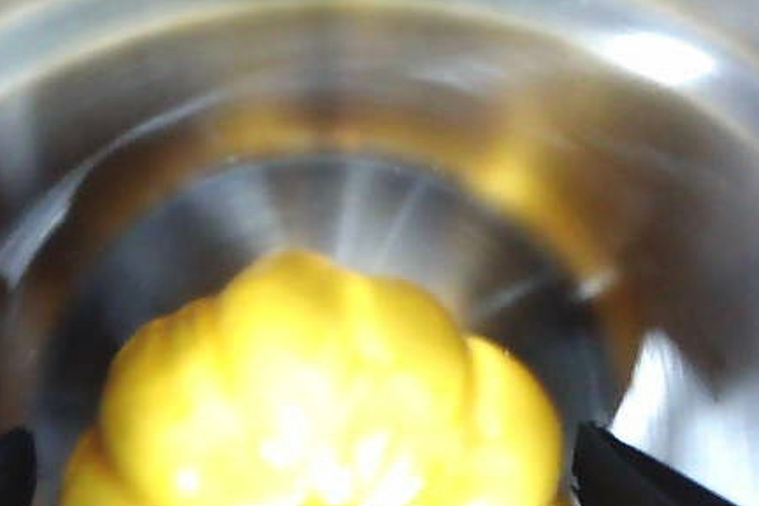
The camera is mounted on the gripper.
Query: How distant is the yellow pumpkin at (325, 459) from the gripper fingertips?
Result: 1.0 inches
